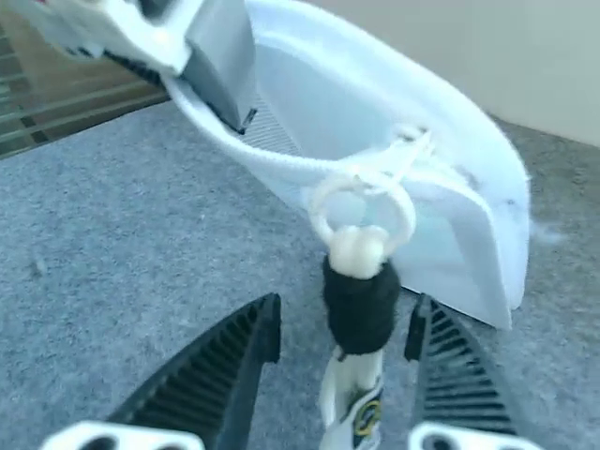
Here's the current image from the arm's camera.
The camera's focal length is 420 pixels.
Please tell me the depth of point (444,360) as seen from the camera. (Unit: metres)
0.098 metres
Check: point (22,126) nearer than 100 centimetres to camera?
Yep
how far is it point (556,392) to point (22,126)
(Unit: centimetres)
67.0 centimetres
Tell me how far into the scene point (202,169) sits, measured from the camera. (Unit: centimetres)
42.6 centimetres
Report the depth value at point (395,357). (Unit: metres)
0.246 metres
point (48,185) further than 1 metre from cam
Nope
